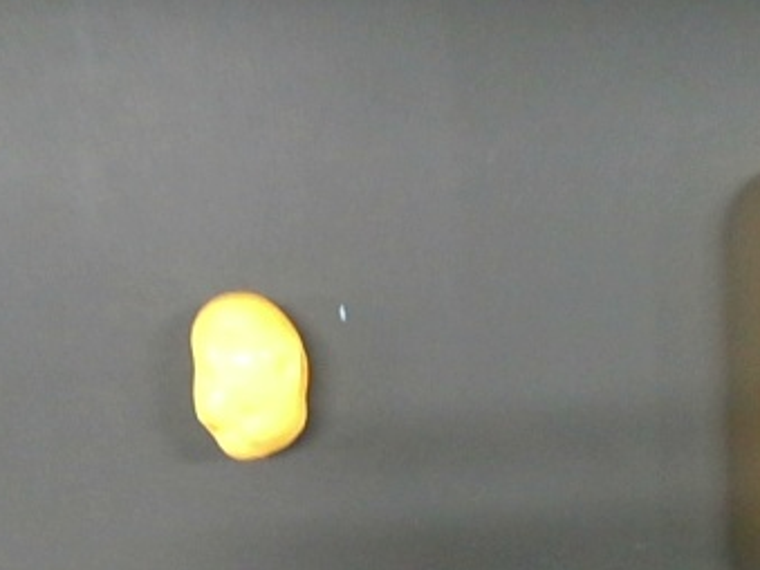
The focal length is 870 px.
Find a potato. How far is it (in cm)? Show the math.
Pixel: (249, 378)
Edge pixels: (249, 292), (249, 461)
Apparent size = 461 - 292 = 169 px
Real size ≈ 9.6 cm
Distance from the camera = focal length × real size / apparent size = 870 × 9.6 / 169 = 49.4 cm
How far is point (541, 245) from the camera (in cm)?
51.3
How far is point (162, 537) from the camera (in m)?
0.541
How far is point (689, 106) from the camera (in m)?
0.501
